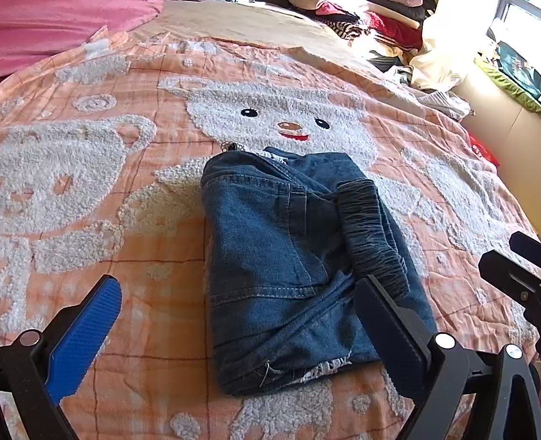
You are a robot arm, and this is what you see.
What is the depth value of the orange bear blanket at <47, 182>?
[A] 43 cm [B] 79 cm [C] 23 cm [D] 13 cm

[C] 23 cm

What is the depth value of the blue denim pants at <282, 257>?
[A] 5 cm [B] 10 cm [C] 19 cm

[C] 19 cm

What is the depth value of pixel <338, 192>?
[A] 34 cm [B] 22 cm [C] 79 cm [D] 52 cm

[B] 22 cm

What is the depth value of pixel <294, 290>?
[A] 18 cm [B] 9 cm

[A] 18 cm

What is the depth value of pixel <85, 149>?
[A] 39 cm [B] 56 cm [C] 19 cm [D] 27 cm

[D] 27 cm

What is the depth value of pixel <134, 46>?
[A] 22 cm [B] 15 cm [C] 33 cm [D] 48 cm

[D] 48 cm

